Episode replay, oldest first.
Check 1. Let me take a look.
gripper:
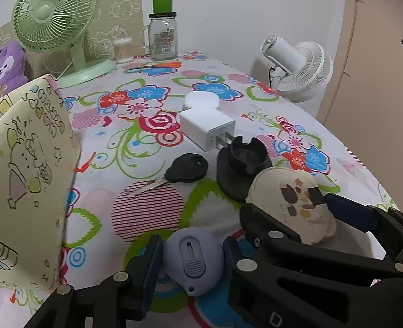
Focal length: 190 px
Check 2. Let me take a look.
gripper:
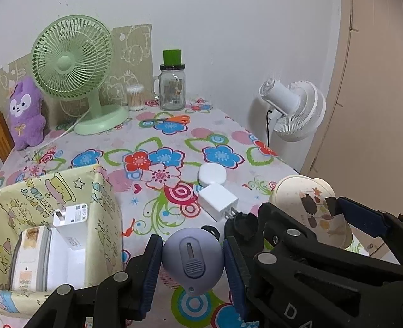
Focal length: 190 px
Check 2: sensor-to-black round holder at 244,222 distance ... 0.253 meters
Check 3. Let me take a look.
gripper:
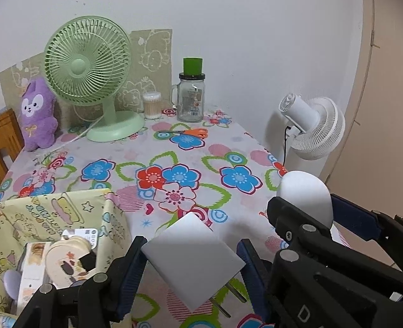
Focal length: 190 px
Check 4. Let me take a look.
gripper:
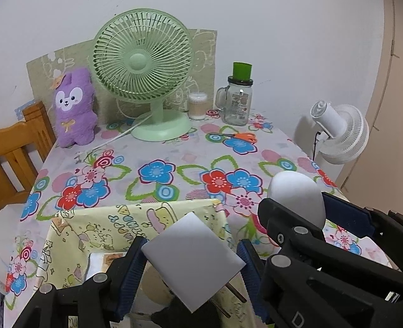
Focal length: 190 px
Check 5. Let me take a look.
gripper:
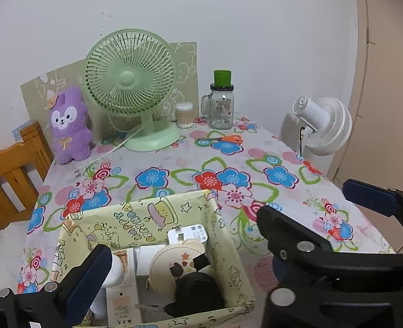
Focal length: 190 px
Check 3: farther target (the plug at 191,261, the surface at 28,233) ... the surface at 28,233
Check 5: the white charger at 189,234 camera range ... 0.224 meters
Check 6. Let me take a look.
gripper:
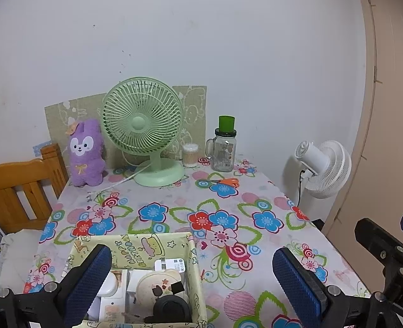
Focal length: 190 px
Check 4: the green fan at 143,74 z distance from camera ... 0.341 meters
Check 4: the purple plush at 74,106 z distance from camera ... 0.419 meters
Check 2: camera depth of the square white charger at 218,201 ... 0.260 meters
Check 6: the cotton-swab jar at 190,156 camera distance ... 0.683 meters
